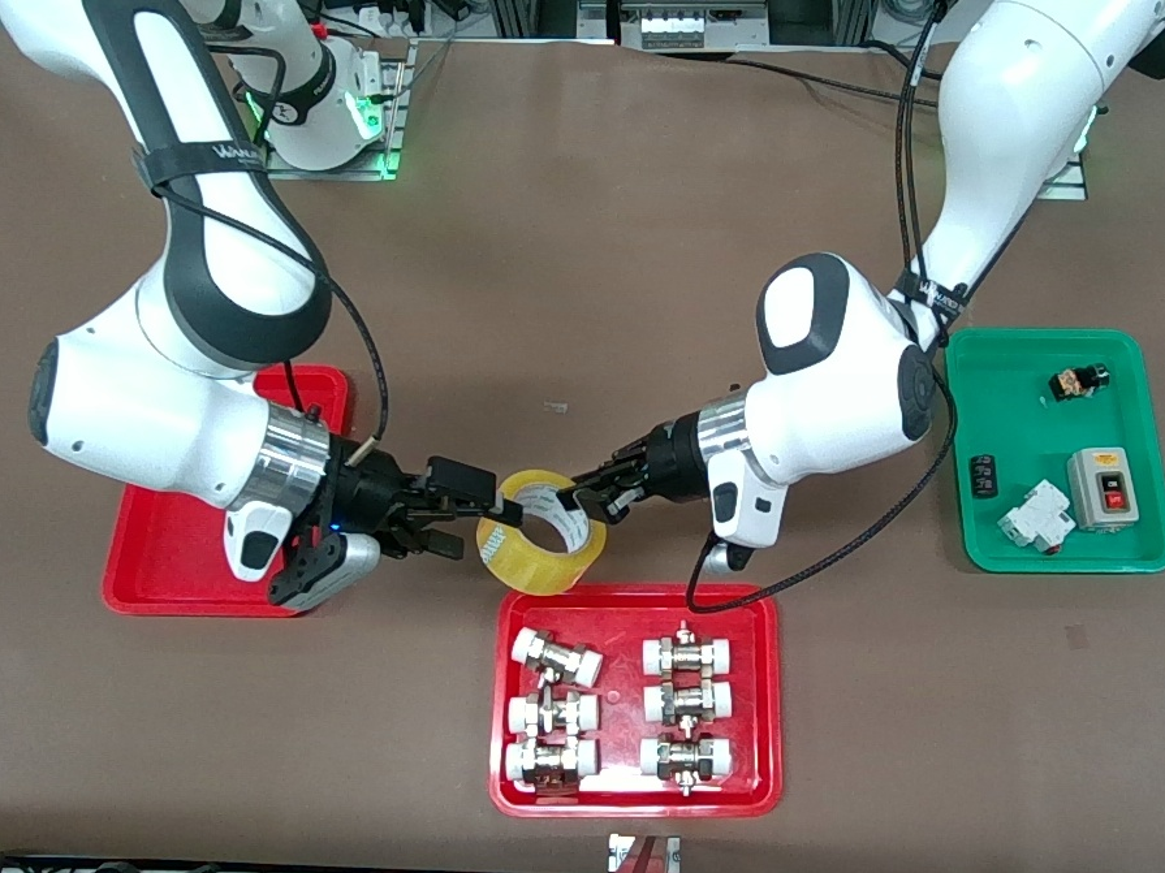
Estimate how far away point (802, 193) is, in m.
1.256
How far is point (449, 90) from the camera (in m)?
1.316
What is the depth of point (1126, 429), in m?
1.125
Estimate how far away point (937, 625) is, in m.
1.050
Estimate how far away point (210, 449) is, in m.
0.583
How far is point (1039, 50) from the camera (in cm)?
59.4
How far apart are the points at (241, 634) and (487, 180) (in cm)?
72.0
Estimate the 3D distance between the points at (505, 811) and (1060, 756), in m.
0.648
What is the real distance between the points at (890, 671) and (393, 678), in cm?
60.5
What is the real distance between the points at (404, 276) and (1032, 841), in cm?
108.7
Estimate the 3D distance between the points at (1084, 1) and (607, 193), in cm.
76.3
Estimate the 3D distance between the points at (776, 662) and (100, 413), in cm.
74.1
